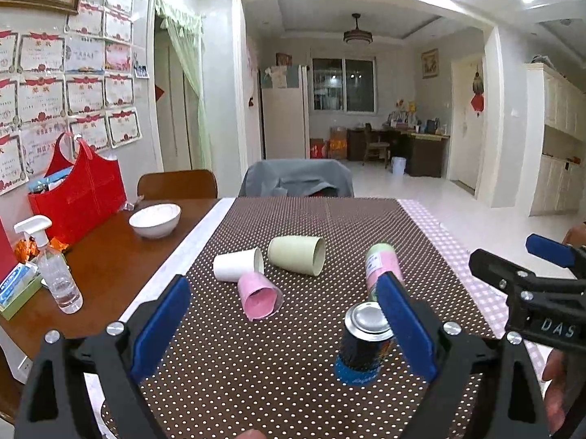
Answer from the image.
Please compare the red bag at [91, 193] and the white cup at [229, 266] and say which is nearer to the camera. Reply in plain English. The red bag at [91, 193] and the white cup at [229, 266] differ in depth, and the closer of them is the white cup.
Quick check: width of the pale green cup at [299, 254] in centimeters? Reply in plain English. The physical width of the pale green cup at [299, 254] comes out to 7.3cm.
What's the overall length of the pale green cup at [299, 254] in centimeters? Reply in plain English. Tip to tip, the pale green cup at [299, 254] measures about 12.5cm.
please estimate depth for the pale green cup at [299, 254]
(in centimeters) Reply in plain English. Measured from the camera, the pale green cup at [299, 254] is 47.9cm away.
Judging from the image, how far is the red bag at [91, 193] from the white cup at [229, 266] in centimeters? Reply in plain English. The direct distance between the red bag at [91, 193] and the white cup at [229, 266] works out to 67.9cm.
